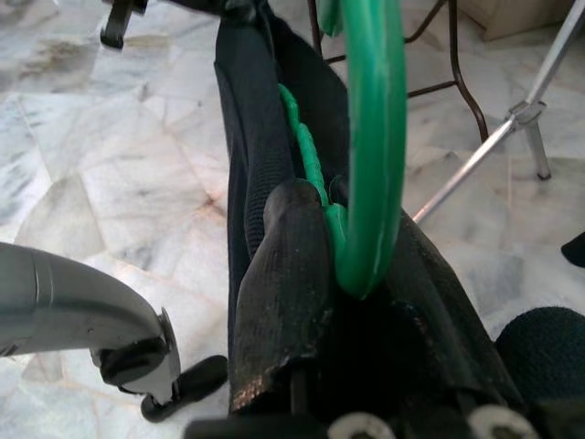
Depth estimate for the point at (561, 374), please. Tell me briefly. Estimated at 4.7 inches.
whether the point at (192, 191) is farther from the viewer than the point at (522, 281) Yes
Going by depth from the camera, is the point at (87, 131) the nearer one relative to the point at (195, 208)? No
nearer the camera? the point at (366, 277) or the point at (570, 337)
Tell me briefly. That's the point at (366, 277).
